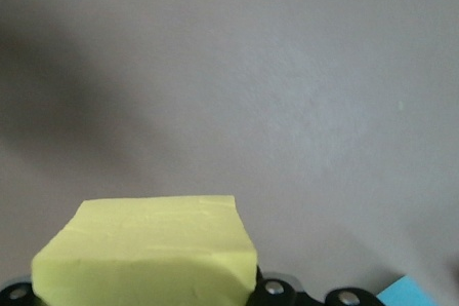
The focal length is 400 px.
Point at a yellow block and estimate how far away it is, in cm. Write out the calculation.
Pixel: (140, 272)
Endpoints: (32, 271), (255, 271)
Size in the image = 255 - 32 = 223 px
Physical size ≈ 6.2 cm
Depth = focal length · physical size / size in the image = 400 · 6.2 / 223 = 11.1 cm
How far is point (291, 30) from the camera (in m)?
0.317
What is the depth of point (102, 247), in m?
0.117
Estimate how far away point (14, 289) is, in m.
0.112
